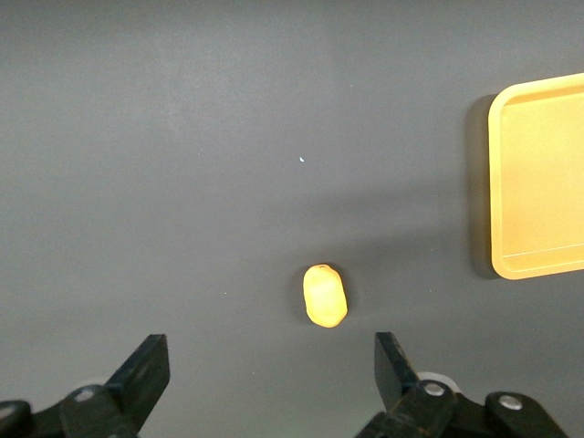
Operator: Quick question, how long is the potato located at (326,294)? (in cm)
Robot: 8.7 centimetres
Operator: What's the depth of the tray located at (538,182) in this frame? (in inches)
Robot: 18.8 inches
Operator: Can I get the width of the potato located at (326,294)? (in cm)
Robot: 5.5 centimetres
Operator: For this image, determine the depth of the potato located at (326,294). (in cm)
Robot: 46.6 centimetres
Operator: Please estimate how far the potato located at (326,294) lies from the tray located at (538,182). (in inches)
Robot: 12.9 inches
